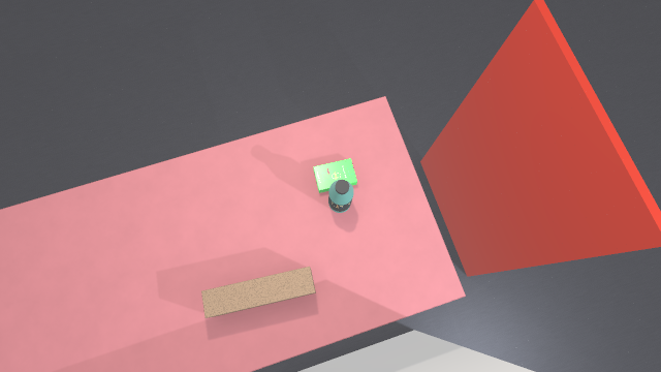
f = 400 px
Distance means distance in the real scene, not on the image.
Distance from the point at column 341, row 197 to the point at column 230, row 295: 31 cm
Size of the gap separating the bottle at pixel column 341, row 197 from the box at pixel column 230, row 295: 15 cm
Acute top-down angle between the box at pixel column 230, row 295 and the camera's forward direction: 74 degrees
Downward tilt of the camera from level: 74 degrees
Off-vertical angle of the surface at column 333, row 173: 90 degrees
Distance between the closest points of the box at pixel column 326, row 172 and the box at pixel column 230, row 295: 18 cm
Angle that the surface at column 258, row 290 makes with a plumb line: 90 degrees
